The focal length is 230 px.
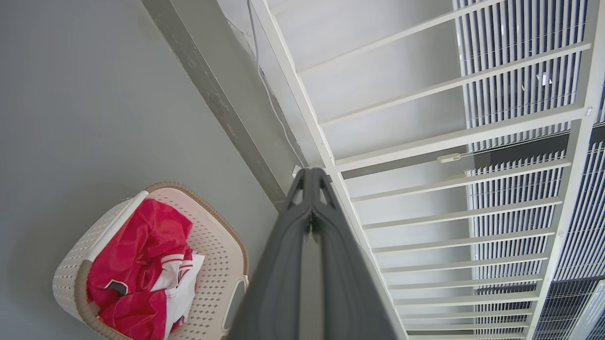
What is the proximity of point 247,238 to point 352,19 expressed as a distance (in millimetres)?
841

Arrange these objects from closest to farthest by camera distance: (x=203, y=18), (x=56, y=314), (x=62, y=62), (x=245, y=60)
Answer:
(x=56, y=314), (x=62, y=62), (x=203, y=18), (x=245, y=60)

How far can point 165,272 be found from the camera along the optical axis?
0.413 m

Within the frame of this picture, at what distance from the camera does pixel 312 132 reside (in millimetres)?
833

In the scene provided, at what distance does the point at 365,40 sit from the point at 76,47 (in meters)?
0.832

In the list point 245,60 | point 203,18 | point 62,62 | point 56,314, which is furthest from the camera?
point 245,60

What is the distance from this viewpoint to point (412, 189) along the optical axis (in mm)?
929

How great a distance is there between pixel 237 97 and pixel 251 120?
0.279 ft

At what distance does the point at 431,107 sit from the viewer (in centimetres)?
96.4

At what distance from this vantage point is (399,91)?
0.948m

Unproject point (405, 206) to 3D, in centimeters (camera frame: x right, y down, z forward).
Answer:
(53.0, 22.6, 117.7)

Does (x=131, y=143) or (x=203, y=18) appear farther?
(x=203, y=18)

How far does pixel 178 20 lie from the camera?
0.572 metres

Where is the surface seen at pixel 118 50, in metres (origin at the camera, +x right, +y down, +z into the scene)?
(-0.396, -0.242, 0.478)

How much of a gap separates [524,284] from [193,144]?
1.644m

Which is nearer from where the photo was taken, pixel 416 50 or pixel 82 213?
pixel 82 213

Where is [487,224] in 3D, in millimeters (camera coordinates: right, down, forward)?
(838, 282, 1018)

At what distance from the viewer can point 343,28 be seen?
0.845 metres

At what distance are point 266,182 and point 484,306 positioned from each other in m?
1.406

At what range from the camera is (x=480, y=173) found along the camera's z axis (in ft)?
2.948

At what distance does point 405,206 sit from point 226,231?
3.237 feet

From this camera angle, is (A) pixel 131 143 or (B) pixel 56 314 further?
(A) pixel 131 143

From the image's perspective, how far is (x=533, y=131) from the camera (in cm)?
79.2
